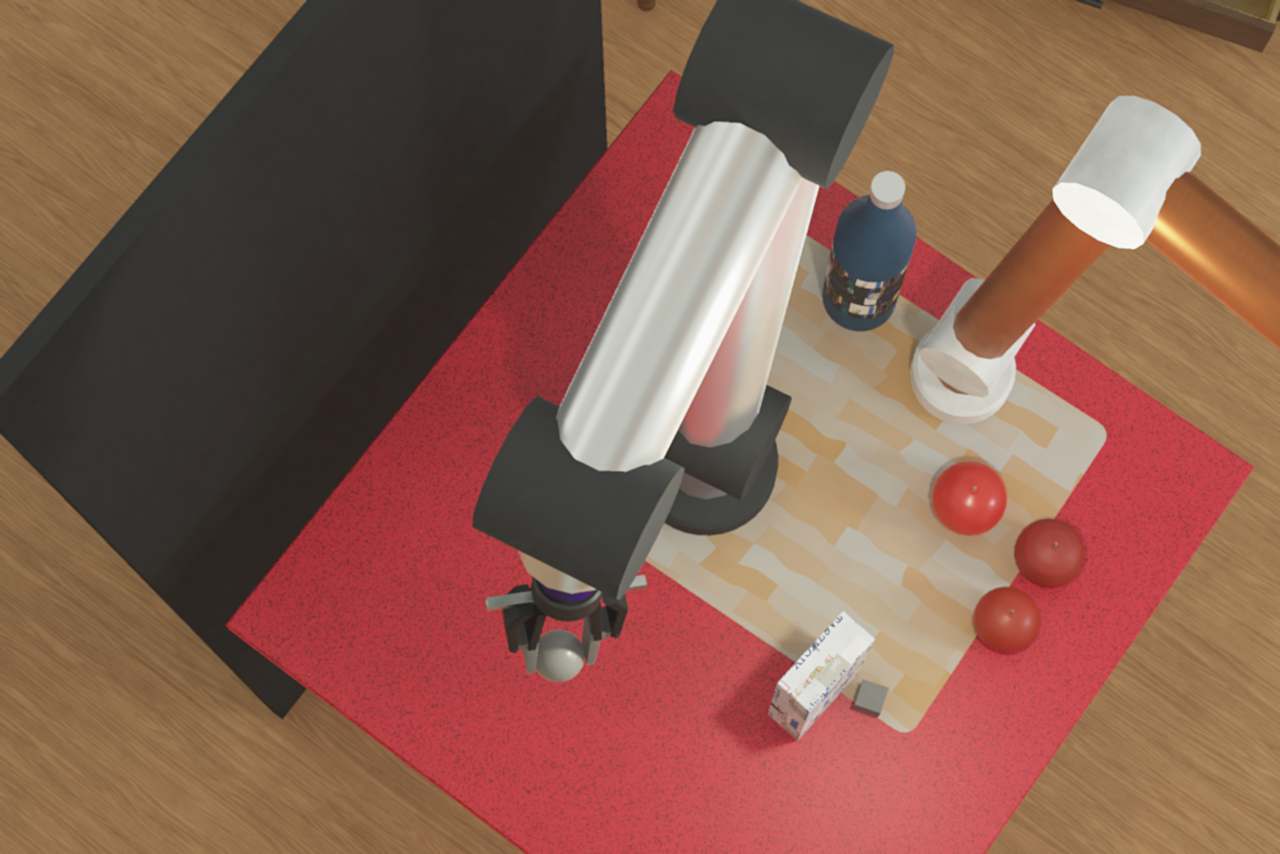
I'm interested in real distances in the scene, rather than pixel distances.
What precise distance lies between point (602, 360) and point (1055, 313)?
72.56 inches

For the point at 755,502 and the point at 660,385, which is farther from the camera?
the point at 755,502

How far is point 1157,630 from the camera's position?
3270mm

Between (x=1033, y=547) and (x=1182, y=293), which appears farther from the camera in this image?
(x=1182, y=293)

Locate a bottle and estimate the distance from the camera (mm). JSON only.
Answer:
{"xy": [869, 256], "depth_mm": 2210}

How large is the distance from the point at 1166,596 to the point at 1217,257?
5.204 feet

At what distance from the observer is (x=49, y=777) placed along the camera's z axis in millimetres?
3220

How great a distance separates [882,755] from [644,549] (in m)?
0.652

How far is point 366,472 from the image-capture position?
7.758 feet

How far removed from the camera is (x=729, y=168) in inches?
63.68

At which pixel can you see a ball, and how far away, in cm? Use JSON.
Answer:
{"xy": [559, 656], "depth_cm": 192.2}

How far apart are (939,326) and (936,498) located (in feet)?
0.569

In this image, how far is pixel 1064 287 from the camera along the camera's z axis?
1991 mm

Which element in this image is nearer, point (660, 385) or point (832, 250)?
point (660, 385)

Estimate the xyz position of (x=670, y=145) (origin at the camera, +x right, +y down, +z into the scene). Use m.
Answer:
(0.032, -0.292, 2.459)

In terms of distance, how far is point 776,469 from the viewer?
7.643ft

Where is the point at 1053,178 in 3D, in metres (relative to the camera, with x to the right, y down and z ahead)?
(0.602, -0.361, 3.452)

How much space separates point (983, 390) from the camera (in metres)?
2.250

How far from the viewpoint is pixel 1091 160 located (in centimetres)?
175.1
